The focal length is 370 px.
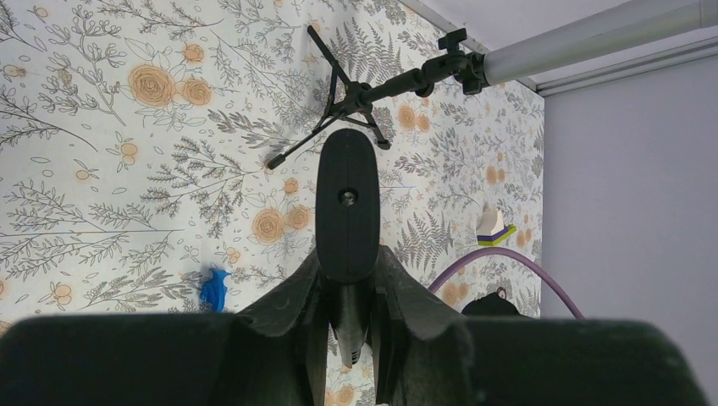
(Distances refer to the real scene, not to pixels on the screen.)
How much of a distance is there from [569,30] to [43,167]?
1.445ft

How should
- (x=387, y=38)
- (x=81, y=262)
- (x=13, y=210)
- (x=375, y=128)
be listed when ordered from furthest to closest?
(x=387, y=38) → (x=375, y=128) → (x=81, y=262) → (x=13, y=210)

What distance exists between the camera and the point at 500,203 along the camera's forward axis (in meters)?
0.758

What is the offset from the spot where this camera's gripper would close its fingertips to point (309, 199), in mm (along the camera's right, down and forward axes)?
(-62, -28, 305)

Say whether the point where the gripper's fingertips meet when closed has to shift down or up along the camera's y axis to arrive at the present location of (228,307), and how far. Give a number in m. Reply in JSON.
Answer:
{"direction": "down", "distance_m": 0.088}

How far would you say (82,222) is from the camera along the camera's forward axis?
0.306 metres

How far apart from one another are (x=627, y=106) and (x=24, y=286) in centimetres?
103.7

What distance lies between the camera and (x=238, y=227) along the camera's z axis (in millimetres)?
394

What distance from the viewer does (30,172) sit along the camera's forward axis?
0.286 metres

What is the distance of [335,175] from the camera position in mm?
90

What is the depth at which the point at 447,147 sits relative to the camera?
2.108ft

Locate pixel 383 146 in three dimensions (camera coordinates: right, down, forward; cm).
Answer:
(3.3, -8.7, 52.4)

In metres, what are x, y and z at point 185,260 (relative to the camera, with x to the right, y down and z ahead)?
(-0.174, 0.053, 0.359)

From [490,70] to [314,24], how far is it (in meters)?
0.244

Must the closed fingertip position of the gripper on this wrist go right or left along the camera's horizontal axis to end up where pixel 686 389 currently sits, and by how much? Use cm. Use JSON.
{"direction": "right", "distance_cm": 2.9}

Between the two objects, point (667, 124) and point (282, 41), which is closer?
point (282, 41)

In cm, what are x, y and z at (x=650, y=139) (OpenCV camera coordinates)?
(61.2, -14.1, 76.0)

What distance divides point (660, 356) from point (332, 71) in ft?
1.509

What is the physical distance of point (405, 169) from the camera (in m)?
0.571

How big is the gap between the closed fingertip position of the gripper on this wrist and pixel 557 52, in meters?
0.267

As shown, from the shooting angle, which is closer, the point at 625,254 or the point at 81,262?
the point at 81,262

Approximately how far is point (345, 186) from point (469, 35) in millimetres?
719

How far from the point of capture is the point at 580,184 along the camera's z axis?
0.855 meters

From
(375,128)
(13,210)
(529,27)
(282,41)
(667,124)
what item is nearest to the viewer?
(13,210)

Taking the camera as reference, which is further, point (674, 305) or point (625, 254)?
point (625, 254)

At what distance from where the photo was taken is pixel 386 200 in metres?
0.541

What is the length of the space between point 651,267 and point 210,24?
894 mm
